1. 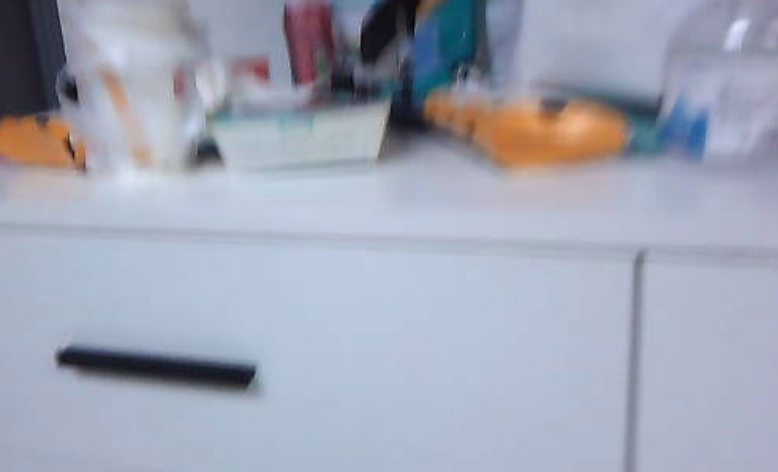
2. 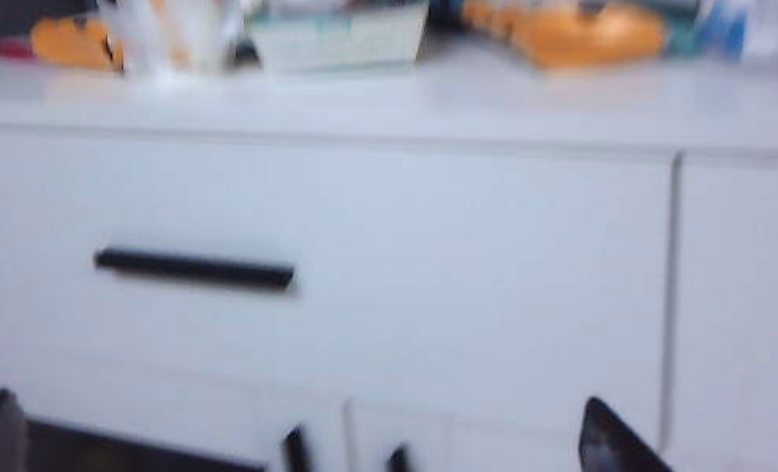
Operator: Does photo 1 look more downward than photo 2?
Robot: no
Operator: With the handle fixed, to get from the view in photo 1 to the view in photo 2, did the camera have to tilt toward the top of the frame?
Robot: no
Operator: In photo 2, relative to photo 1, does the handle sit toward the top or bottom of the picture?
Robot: top
